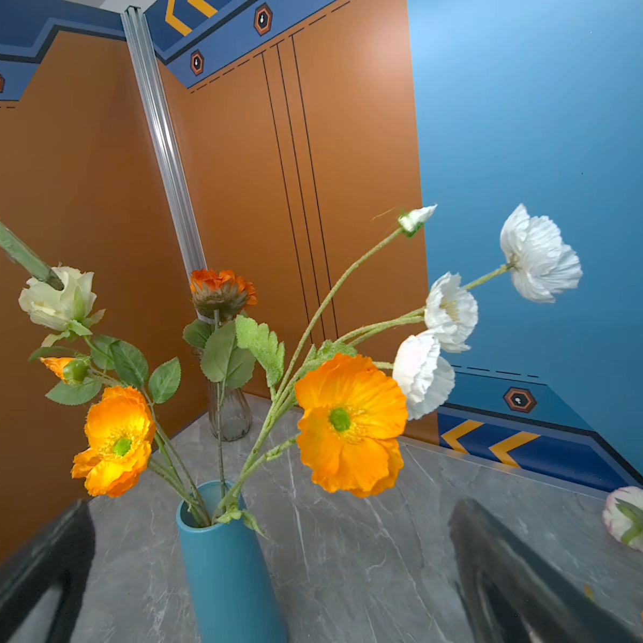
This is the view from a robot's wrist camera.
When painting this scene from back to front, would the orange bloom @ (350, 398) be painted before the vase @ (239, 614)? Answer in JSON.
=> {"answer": "no"}
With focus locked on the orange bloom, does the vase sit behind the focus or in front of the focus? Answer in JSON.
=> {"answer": "behind the focus"}
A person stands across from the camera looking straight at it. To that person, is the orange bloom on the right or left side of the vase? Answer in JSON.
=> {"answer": "left"}
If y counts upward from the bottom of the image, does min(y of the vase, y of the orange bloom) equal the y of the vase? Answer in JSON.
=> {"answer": "yes"}
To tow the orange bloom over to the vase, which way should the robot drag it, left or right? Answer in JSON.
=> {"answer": "left"}
